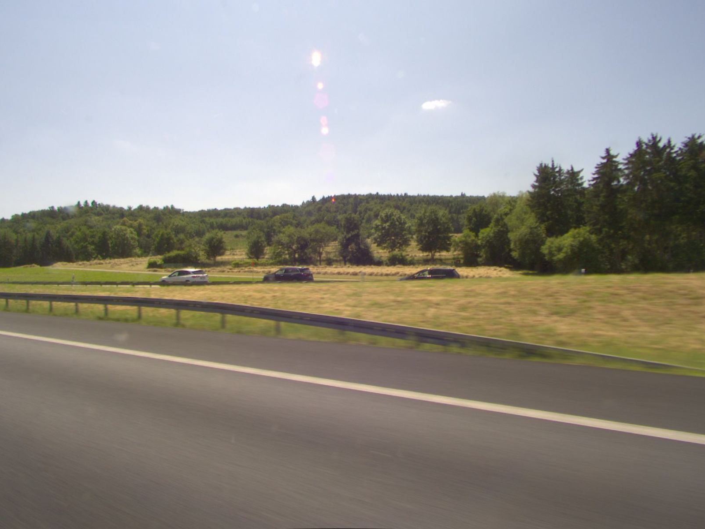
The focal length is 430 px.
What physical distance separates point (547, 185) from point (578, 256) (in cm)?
1617

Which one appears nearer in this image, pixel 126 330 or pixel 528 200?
pixel 126 330

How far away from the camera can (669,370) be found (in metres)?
7.19

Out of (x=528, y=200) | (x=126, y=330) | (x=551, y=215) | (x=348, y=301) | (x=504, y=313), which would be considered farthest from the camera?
(x=528, y=200)

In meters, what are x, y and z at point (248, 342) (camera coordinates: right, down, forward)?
(-2.34, 1.69, 9.61)

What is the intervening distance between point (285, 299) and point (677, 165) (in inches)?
2318

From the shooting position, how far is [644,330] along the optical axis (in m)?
10.6

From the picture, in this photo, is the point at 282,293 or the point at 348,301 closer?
the point at 348,301

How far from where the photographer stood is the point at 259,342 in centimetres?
967

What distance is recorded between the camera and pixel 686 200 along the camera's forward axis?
2195 inches

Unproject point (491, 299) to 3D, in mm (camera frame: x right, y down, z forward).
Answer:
(4340, 1080, 13723)

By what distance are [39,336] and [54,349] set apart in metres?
2.66

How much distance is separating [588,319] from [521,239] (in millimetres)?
57792

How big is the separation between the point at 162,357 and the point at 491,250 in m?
78.3

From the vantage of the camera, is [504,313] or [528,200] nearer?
[504,313]

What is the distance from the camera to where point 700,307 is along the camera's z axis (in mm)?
11315

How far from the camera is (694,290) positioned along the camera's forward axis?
12.2 metres

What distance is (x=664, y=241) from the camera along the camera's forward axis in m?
58.2

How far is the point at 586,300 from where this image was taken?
12.6m

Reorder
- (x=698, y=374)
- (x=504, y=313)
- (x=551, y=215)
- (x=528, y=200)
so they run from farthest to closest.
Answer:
(x=528, y=200) → (x=551, y=215) → (x=504, y=313) → (x=698, y=374)

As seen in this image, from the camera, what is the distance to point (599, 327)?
36.2 feet

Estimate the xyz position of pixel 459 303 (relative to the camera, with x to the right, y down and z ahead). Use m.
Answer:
(3.36, 1.19, 13.74)

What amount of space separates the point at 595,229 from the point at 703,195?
14.3 meters
